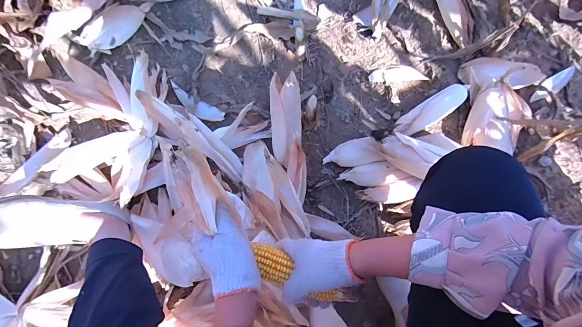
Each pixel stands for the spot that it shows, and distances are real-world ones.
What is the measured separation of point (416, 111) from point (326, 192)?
30.4 cm

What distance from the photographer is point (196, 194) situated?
1.134 feet

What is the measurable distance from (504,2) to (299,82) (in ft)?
1.780

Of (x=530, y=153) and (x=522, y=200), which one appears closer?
(x=522, y=200)

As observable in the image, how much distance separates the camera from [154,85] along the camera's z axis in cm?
74.6

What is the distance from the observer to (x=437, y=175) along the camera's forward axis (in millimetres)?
432

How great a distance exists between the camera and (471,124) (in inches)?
28.23

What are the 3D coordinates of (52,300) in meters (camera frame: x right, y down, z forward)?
(-0.490, 0.281, 0.597)

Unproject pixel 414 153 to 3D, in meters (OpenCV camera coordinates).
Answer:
(0.274, -0.023, 0.646)

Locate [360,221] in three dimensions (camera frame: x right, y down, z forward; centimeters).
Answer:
(17.0, 14.3, 71.0)

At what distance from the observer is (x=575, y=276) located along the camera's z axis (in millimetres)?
244

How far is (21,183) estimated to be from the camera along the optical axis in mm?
642

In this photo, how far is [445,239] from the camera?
0.324 m

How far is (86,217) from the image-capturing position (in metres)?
0.548

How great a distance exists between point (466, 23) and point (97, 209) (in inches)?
39.57

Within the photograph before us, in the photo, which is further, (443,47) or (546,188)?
(443,47)

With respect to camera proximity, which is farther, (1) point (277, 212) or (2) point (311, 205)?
(2) point (311, 205)

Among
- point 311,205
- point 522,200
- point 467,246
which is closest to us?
point 467,246

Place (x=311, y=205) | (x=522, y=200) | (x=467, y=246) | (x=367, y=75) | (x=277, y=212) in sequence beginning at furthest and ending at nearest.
(x=367, y=75) > (x=311, y=205) > (x=277, y=212) > (x=522, y=200) > (x=467, y=246)

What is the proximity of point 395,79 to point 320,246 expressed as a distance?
1.841ft

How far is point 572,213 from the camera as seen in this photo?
0.694 metres

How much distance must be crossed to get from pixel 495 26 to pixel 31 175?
3.947ft

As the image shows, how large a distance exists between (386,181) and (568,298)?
45.6 cm
